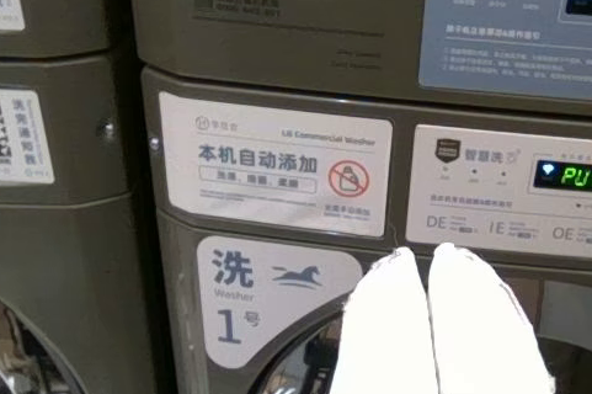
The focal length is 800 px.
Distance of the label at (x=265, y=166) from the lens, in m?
0.659 m
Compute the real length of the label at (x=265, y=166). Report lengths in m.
0.190 m
